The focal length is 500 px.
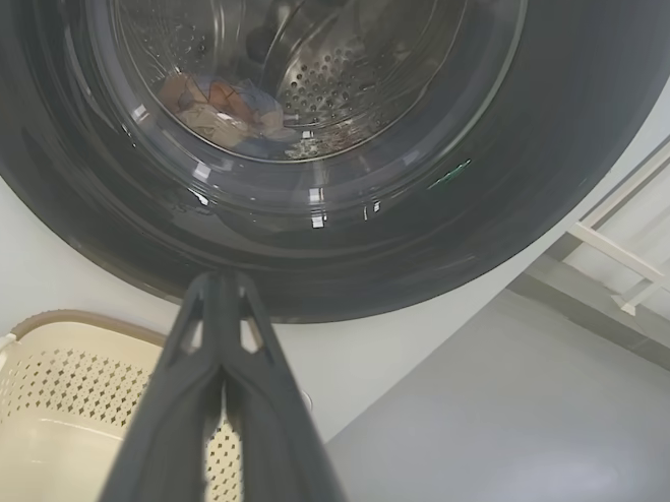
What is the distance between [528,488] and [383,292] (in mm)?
669

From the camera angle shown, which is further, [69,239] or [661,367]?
[661,367]

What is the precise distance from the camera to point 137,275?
39.5 centimetres

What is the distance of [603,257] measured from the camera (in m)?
1.695

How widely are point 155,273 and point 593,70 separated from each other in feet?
1.140

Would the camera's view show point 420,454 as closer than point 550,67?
No

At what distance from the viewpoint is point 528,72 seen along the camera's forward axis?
358 mm

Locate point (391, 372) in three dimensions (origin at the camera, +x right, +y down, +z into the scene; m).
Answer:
(0.060, 0.131, 0.557)

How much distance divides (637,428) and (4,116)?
1.540 meters

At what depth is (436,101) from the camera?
0.397 meters

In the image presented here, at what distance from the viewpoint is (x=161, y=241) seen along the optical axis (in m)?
0.383

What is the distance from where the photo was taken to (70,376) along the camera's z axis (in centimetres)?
47.2

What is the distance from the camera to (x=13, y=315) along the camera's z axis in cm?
44.3

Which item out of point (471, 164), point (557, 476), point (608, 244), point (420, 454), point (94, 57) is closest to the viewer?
point (94, 57)

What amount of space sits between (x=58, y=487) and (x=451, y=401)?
2.339ft

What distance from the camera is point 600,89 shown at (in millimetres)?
355

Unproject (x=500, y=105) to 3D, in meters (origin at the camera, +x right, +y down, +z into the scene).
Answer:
(0.116, -0.103, 0.372)
